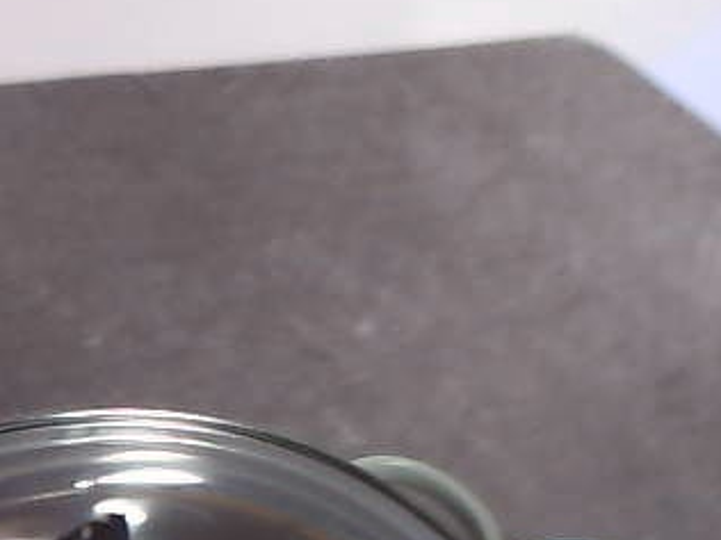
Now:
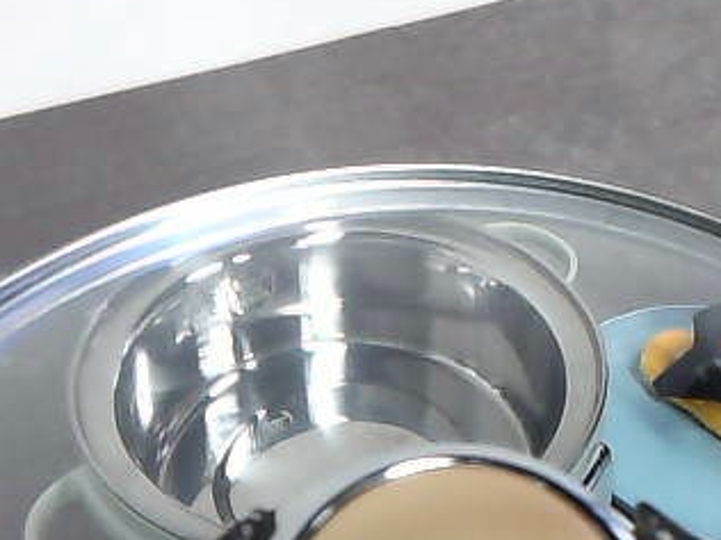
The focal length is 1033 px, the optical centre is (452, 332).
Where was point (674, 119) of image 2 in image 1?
[490, 260]
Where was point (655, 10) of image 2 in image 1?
[452, 109]
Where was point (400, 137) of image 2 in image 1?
[150, 247]
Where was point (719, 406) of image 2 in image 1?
out of view
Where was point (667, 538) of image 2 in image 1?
on the gripper
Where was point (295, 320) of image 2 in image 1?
out of view
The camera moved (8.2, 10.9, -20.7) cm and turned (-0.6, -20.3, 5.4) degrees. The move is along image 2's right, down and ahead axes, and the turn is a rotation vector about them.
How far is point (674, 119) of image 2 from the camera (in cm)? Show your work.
Match in image 1: (490, 260)
Lens distortion: small
Corrected for the turn = (490, 260) rotated by (0.6, 20.3, -5.4) degrees = (869, 221)
Disparity in x = 869 - 674 = 195 px
Pixels from centre = 869 - 452 = 417 px
Depth = (focal length * move right - pixels from centre * move ahead) / disparity = (1033 * 8.2 - 417 * (-20.7)) / 195 = (8470.6 - (-8631.9)) / 195 = 17102.5 / 195 = 87.7 cm
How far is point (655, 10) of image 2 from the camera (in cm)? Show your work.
Match in image 1: (452, 109)
Lens distortion: small
Corrected for the turn = (452, 109) rotated by (0.6, 20.3, -5.4) degrees = (810, 66)
Disparity in x = 810 - 655 = 155 px
Pixels from centre = 810 - 452 = 358 px
Depth = (focal length * move right - pixels from centre * move ahead) / disparity = (1033 * 8.2 - 358 * (-20.7)) / 155 = (8470.6 - (-7410.6)) / 155 = 15881.2 / 155 = 102.5 cm
